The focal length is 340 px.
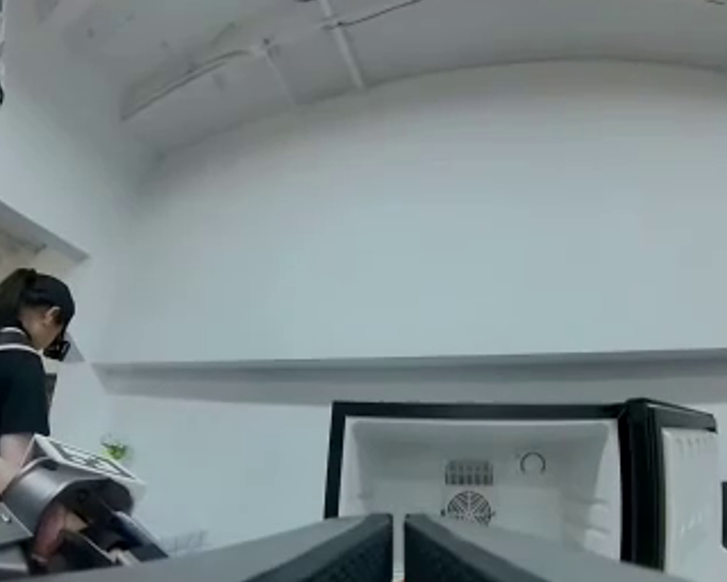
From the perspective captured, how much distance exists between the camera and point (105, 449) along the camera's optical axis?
1.59 m

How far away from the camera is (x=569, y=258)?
1101 mm

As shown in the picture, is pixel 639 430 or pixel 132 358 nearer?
pixel 639 430

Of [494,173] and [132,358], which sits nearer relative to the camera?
[494,173]

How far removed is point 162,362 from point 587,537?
185.3cm

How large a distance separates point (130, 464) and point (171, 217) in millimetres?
1526

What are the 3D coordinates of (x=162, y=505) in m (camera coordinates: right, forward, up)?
(-1.023, 1.366, -1.016)

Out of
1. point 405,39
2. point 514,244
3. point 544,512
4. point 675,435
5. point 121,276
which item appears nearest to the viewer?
point 675,435

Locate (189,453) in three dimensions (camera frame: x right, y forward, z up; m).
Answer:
(-0.847, 1.434, -0.746)

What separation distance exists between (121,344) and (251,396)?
40.44 inches

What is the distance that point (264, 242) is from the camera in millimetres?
1673

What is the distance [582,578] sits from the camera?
1.91 inches

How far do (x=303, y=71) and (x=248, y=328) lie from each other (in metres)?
1.52

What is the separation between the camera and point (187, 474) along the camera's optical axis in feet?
4.56

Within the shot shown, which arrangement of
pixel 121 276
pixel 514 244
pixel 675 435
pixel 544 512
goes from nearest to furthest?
pixel 675 435 < pixel 544 512 < pixel 514 244 < pixel 121 276

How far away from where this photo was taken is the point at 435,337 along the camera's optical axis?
116.0 cm

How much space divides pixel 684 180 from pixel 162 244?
2712mm

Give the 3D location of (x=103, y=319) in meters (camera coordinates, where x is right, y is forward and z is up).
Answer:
(-1.746, 2.029, -0.131)

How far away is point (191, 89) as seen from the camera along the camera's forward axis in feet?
6.77

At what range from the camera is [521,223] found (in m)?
1.23

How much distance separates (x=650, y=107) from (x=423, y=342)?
1543 millimetres

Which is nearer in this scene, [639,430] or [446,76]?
[639,430]

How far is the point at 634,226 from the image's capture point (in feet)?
3.46
